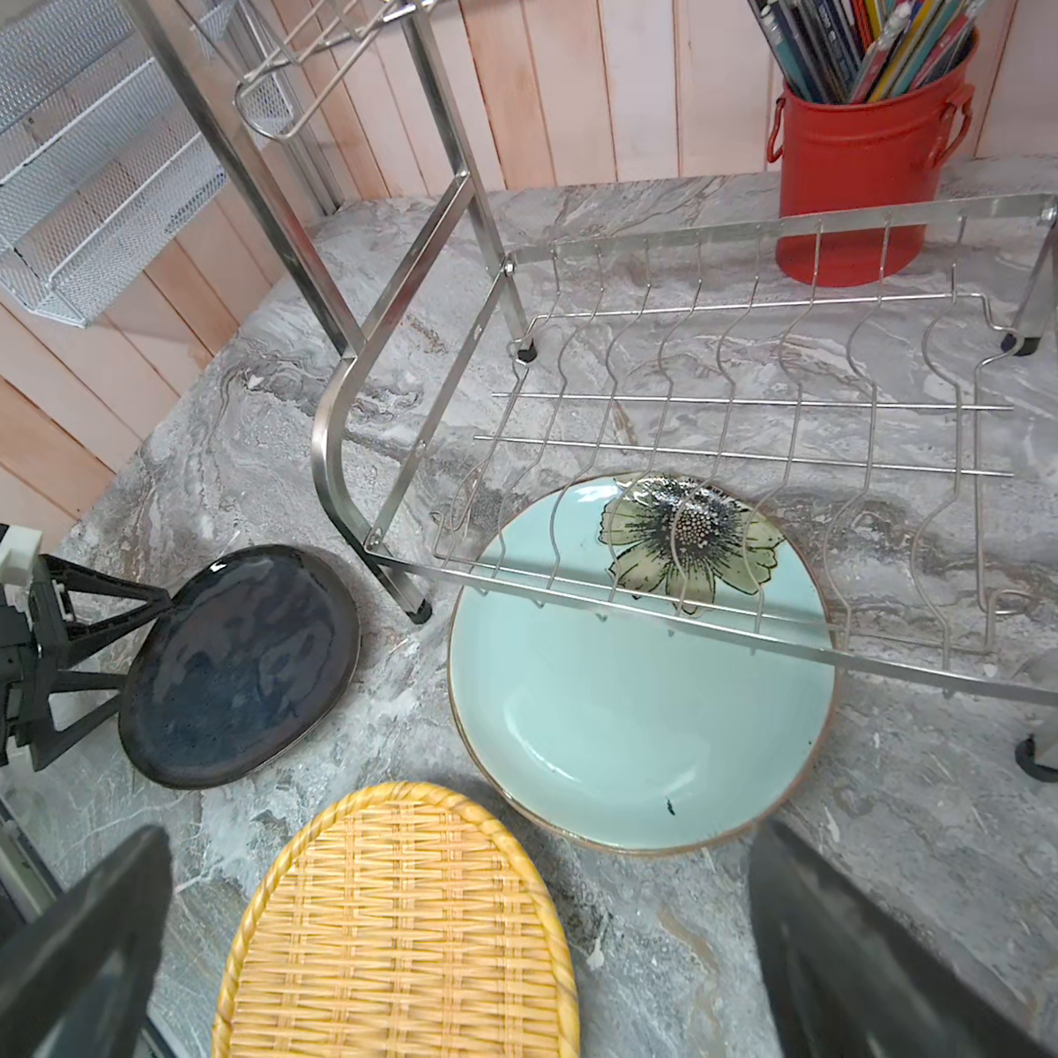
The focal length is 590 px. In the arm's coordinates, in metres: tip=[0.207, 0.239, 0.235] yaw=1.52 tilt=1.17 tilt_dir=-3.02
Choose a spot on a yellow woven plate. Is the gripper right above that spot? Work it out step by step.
Yellow woven plate: pixel (401, 949)
Spot straight below the gripper: (645, 958)
Gap right in the image: about -0.113 m
Gap up in the image: about 0.005 m
Image right, in the arm's axes = (cos(yaw), sin(yaw)) = (cos(1.52), sin(1.52)) = (0.051, 0.999)
Image up, in the arm's axes = (-sin(yaw), cos(yaw)) = (-0.999, 0.051)
Move = gap right * image right + gap up * image up = -0.113 * (0.051, 0.999) + 0.005 * (-0.999, 0.051) = (-0.011, -0.113) m
New position = tip + move = (0.207, 0.239) + (-0.011, -0.113) = (0.196, 0.126) m
Distance to move = sqrt((-0.011)^2 + (-0.113)^2) = 0.114 m
Lined up (within 0.02 m)? 0.114 >= 0.02, so no
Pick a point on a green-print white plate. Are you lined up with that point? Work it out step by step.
Green-print white plate: pixel (642, 729)
Spot straight below the gripper: (645, 958)
Gap right in the image: about 0.017 m
Gap up in the image: about 0.087 m
Image right, in the arm's axes = (cos(yaw), sin(yaw)) = (cos(1.52), sin(1.52)) = (0.051, 0.999)
Image up, in the arm's axes = (-sin(yaw), cos(yaw)) = (-0.999, 0.051)
Move = gap right * image right + gap up * image up = 0.017 * (0.051, 0.999) + 0.087 * (-0.999, 0.051) = (-0.086, 0.021) m
New position = tip + move = (0.207, 0.239) + (-0.086, 0.021) = (0.121, 0.260) m
Distance to move = sqrt((-0.086)^2 + 0.021^2) = 0.089 m
Lined up (within 0.02 m)? 0.089 >= 0.02, so no
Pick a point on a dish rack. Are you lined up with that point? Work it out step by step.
Dish rack: pixel (836, 402)
Spot straight below the gripper: (645, 958)
Gap right in the image: about 0.168 m
Gap up in the image: about 0.260 m
Image right, in the arm's axes = (cos(yaw), sin(yaw)) = (cos(1.52), sin(1.52)) = (0.051, 0.999)
Image up, in the arm's axes = (-sin(yaw), cos(yaw)) = (-0.999, 0.051)
Move = gap right * image right + gap up * image up = 0.168 * (0.051, 0.999) + 0.260 * (-0.999, 0.051) = (-0.251, 0.181) m
New position = tip + move = (0.207, 0.239) + (-0.251, 0.181) = (-0.044, 0.420) m
Distance to move = sqrt((-0.251)^2 + 0.181^2) = 0.309 m
Lined up (within 0.02 m)? 0.309 >= 0.02, so no
